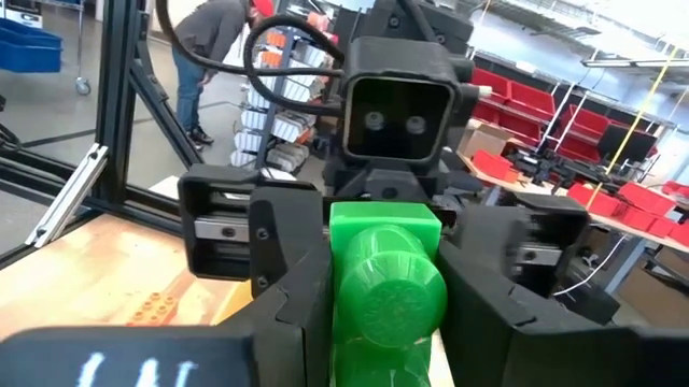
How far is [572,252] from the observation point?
0.165m

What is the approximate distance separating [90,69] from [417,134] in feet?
15.093

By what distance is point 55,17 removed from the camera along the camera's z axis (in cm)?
350.5

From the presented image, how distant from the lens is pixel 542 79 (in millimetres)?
4076

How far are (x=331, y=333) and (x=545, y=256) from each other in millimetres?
127

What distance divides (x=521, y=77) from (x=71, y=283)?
4660 mm

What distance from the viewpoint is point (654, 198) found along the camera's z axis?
218.2 cm

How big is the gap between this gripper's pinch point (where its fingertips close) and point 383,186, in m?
0.068

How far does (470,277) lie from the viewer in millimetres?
78

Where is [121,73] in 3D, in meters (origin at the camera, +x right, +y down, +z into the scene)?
(-0.291, -0.157, 0.447)

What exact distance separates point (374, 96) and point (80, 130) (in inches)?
132.53

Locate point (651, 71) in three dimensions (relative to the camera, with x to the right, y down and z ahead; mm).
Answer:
(3597, -1457, 4067)

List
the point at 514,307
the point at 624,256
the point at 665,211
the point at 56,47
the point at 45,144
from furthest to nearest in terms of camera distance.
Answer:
the point at 56,47 > the point at 624,256 > the point at 45,144 > the point at 665,211 > the point at 514,307

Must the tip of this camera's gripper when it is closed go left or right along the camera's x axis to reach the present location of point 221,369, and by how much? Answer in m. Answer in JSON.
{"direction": "left", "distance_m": 0.023}

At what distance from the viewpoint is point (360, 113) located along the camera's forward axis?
158 mm

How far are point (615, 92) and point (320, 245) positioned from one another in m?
5.385

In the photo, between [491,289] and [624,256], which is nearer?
[491,289]

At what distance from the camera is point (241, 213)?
0.171 meters

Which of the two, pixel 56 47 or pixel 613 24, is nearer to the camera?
pixel 56 47

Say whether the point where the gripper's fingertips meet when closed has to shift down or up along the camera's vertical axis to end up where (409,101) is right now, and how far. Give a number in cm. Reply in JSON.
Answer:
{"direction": "up", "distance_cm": 6.0}

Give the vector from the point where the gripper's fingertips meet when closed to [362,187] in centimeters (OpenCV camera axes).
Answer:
(-0.2, -2.2, 6.5)

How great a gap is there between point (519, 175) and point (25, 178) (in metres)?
2.493

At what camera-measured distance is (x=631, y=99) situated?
4.193 metres

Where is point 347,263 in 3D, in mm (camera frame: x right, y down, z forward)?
(0, 18, 91)

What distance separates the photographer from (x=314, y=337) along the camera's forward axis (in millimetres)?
71

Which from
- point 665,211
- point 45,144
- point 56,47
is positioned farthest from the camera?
point 56,47

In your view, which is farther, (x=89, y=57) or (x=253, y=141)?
(x=89, y=57)
